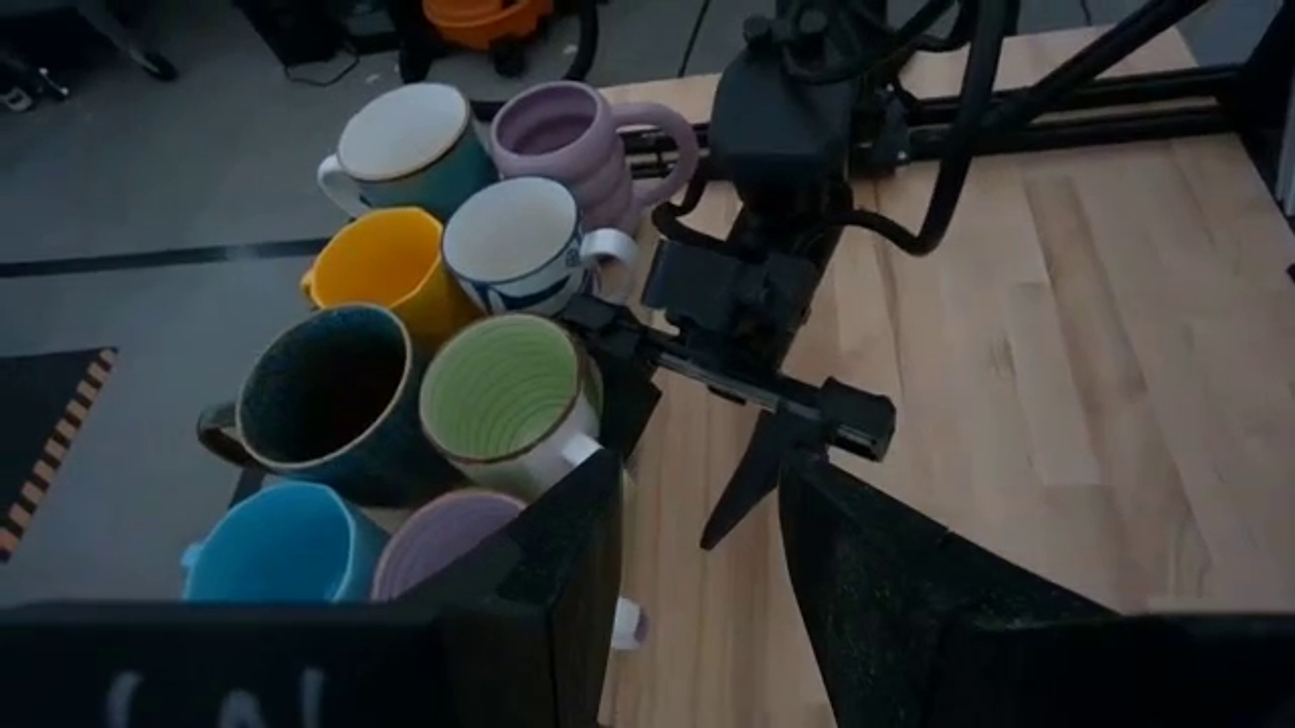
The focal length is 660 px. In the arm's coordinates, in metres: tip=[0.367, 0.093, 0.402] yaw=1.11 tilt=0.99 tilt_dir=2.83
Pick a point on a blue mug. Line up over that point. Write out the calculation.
Blue mug: pixel (411, 160)
Spot straight below the gripper: below the picture
Gap right in the picture ~ -0.189 m
Gap up in the picture ~ 0.296 m
Picture right, in the arm's axes = (cos(yaw), sin(yaw)) = (cos(1.11), sin(1.11)) = (0.445, 0.896)
Picture up, in the arm's axes = (-sin(yaw), cos(yaw)) = (-0.896, 0.445)
Move = gap right * picture right + gap up * picture up = -0.189 * (0.445, 0.896) + 0.296 * (-0.896, 0.445) = (-0.349, -0.038) m
New position = tip + move = (0.367, 0.093) + (-0.349, -0.038) = (0.018, 0.055) m
Length of the move = sqrt((-0.349)**2 + (-0.038)**2) = 0.351 m
Lined up before the move (within 0.02 m)? 0.351 >= 0.02, so no
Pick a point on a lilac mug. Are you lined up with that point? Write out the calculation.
Lilac mug: pixel (541, 112)
Spot straight below the gripper: below the picture
Gap right in the picture ~ -0.118 m
Gap up in the picture ~ 0.355 m
Picture right, in the arm's axes = (cos(yaw), sin(yaw)) = (cos(1.11), sin(1.11)) = (0.445, 0.896)
Picture up, in the arm's axes = (-sin(yaw), cos(yaw)) = (-0.896, 0.445)
Move = gap right * picture right + gap up * picture up = -0.118 * (0.445, 0.896) + 0.355 * (-0.896, 0.445) = (-0.371, 0.052) m
New position = tip + move = (0.367, 0.093) + (-0.371, 0.052) = (-0.004, 0.145) m
Length of the move = sqrt((-0.371)**2 + 0.052**2) = 0.375 m
Lined up (within 0.02 m)? 0.375 >= 0.02, so no
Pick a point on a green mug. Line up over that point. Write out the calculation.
Green mug: pixel (510, 395)
Spot straight below the gripper: below the picture
Gap right in the picture ~ -0.123 m
Gap up in the picture ~ 0.141 m
Picture right, in the arm's axes = (cos(yaw), sin(yaw)) = (cos(1.11), sin(1.11)) = (0.445, 0.896)
Picture up, in the arm's axes = (-sin(yaw), cos(yaw)) = (-0.896, 0.445)
Move = gap right * picture right + gap up * picture up = -0.123 * (0.445, 0.896) + 0.141 * (-0.896, 0.445) = (-0.181, -0.047) m
New position = tip + move = (0.367, 0.093) + (-0.181, -0.047) = (0.186, 0.046) m
Length of the move = sqrt((-0.181)**2 + (-0.047)**2) = 0.187 m
Lined up before the move (within 0.02 m)? 0.187 >= 0.02, so no
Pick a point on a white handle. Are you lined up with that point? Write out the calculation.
White handle: pixel (334, 180)
Spot straight below the gripper: below the picture
Gap right in the picture ~ -0.265 m
Gap up in the picture ~ 0.322 m
Picture right, in the arm's axes = (cos(yaw), sin(yaw)) = (cos(1.11), sin(1.11)) = (0.445, 0.896)
Picture up, in the arm's axes = (-sin(yaw), cos(yaw)) = (-0.896, 0.445)
Move = gap right * picture right + gap up * picture up = -0.265 * (0.445, 0.896) + 0.322 * (-0.896, 0.445) = (-0.406, -0.094) m
New position = tip + move = (0.367, 0.093) + (-0.406, -0.094) = (-0.039, -0.001) m
Length of the move = sqrt((-0.406)**2 + (-0.094)**2) = 0.417 m
Lined up (within 0.02 m)? 0.417 >= 0.02, so no
